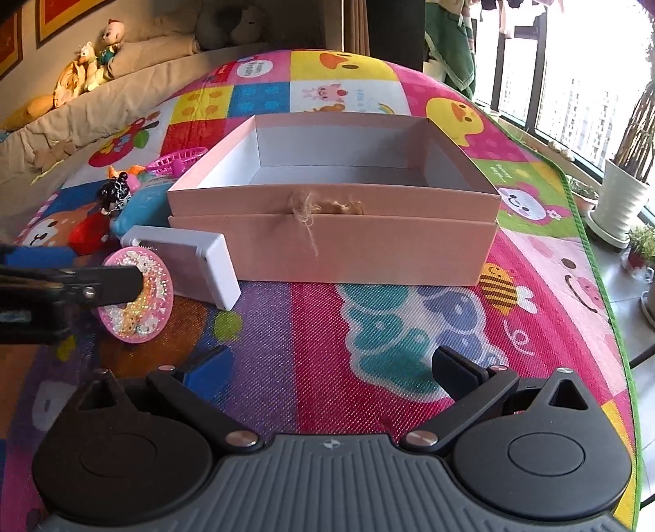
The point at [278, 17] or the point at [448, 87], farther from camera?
point at [278, 17]
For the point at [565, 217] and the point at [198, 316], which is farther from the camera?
point at [565, 217]
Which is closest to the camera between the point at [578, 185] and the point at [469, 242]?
point at [469, 242]
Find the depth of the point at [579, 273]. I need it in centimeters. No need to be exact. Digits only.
23
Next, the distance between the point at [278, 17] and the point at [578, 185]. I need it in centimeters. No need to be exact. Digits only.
190
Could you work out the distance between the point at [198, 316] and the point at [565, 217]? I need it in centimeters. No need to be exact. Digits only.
43
